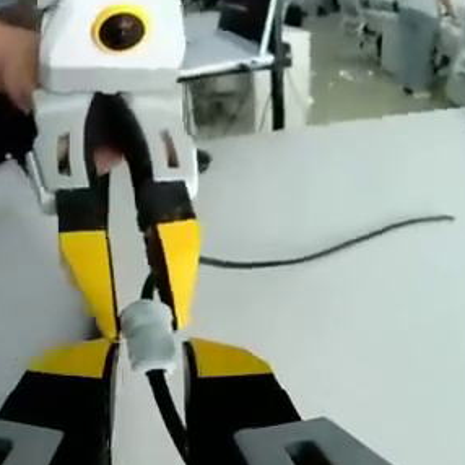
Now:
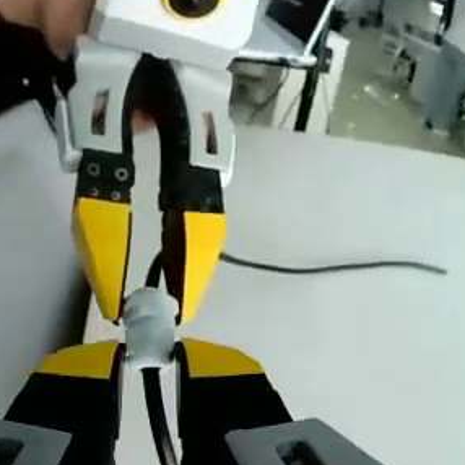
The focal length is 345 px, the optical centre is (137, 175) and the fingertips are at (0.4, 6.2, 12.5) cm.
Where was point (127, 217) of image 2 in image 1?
[105, 241]
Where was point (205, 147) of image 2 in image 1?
[167, 162]
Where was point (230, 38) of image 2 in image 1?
[167, 59]
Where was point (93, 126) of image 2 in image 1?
[60, 167]
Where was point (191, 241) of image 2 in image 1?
[168, 250]
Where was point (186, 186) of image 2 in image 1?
[154, 201]
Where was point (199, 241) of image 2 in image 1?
[176, 248]
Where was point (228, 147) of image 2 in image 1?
[189, 158]
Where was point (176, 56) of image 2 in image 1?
[124, 88]
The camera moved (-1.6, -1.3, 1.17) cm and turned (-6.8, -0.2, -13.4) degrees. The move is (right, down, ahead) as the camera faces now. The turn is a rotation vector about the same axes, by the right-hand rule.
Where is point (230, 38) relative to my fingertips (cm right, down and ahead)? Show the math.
Same point in image 1: (167, 59)
Lens distortion: too large to triangulate
Depth: about 14.6 cm
Right of the camera: about 4.3 cm
Down from the camera: about -6.3 cm
From the fingertips = (right, down, depth) - fingertips = (4.3, -6.3, 14.6) - (0.4, 6.2, 12.5) = (3.9, -12.5, 2.1) cm
If I closed now, would that point be between the fingertips? no
